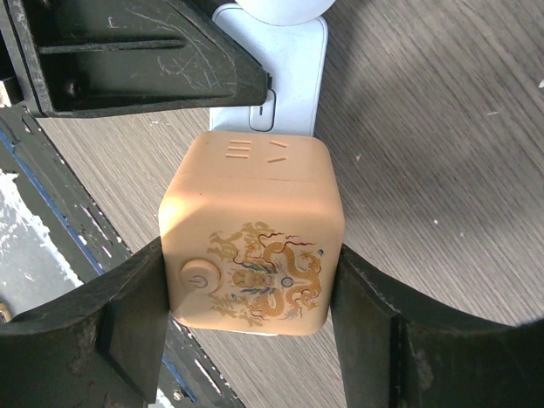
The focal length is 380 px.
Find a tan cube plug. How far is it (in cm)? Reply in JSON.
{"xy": [251, 210], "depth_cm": 10.8}
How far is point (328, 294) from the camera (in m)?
0.12
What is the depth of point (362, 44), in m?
0.15
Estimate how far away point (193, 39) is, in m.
0.14
